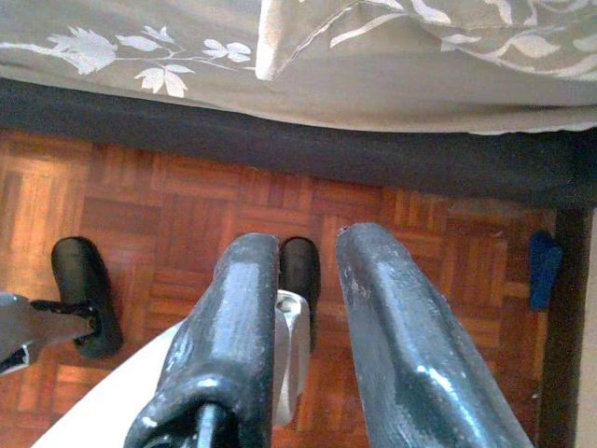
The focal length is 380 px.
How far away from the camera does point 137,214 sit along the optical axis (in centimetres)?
66.6

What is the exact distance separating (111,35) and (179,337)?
331 millimetres

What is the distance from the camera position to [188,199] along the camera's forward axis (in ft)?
2.203

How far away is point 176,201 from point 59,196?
0.669 ft

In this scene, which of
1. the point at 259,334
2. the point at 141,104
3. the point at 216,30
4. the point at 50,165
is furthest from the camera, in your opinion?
the point at 50,165

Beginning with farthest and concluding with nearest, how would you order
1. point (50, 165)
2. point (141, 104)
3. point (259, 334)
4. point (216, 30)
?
point (50, 165) → point (141, 104) → point (216, 30) → point (259, 334)

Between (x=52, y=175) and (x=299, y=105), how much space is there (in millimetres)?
506

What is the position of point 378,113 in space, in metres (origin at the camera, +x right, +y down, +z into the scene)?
(0.088, -0.111, 0.396)

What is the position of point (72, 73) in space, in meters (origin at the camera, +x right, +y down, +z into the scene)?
(-0.221, -0.144, 0.369)

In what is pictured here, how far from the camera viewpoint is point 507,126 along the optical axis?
41.8 cm

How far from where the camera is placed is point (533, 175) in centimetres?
50.2

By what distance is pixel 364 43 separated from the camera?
0.267 m

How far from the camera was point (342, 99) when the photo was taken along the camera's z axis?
37.4 centimetres

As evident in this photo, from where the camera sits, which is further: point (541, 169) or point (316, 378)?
point (316, 378)

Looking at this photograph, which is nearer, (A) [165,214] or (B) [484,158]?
(B) [484,158]

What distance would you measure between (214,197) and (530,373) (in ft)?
2.217

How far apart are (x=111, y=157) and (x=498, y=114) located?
1.984ft

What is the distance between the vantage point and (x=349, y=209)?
2.254 feet

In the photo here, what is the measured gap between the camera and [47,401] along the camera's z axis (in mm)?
654

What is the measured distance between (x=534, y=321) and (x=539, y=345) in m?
0.047

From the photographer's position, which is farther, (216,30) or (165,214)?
(165,214)

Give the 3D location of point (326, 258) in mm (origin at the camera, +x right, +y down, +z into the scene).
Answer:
(57, 73, 689)

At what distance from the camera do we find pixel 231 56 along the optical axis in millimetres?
324
